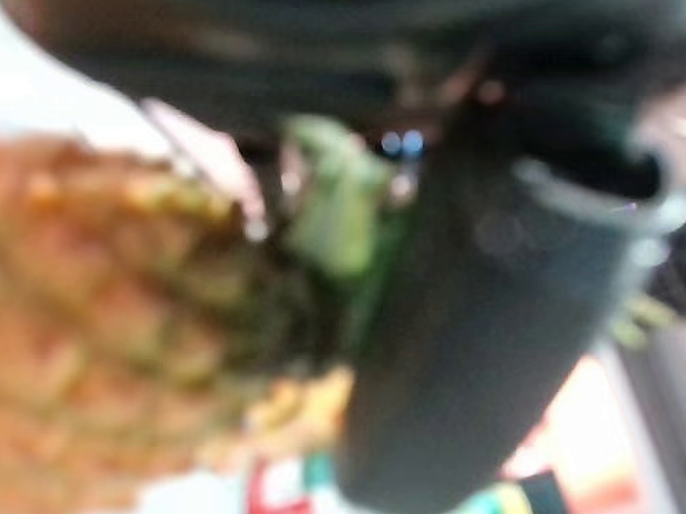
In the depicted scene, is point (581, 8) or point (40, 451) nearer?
point (581, 8)

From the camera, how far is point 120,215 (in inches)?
3.25

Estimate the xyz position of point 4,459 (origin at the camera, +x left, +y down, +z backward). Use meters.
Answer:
(0.061, 0.037, -0.077)

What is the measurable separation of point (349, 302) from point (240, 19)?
0.199ft

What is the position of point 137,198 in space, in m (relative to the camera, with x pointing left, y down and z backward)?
(0.041, -0.012, -0.086)

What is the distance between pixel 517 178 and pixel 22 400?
88mm

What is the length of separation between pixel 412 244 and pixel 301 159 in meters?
0.044

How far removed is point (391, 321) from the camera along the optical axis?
2.63 inches

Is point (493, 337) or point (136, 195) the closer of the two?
point (493, 337)

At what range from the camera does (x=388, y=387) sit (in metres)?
0.069

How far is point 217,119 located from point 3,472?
0.245 ft

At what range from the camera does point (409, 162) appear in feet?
0.295

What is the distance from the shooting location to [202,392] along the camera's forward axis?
3.33 inches

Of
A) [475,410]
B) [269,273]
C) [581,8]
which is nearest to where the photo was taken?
[581,8]

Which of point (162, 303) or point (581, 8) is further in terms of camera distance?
point (162, 303)

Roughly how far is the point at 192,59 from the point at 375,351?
0.050m

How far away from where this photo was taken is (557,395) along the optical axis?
6.2 cm

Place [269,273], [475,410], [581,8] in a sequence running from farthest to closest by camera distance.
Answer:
1. [269,273]
2. [475,410]
3. [581,8]

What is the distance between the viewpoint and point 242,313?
8.5 cm

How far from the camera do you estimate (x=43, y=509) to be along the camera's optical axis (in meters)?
0.083

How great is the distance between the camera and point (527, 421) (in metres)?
0.064

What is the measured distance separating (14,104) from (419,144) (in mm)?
252

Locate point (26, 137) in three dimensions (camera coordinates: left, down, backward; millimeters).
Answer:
(65, -24, -89)
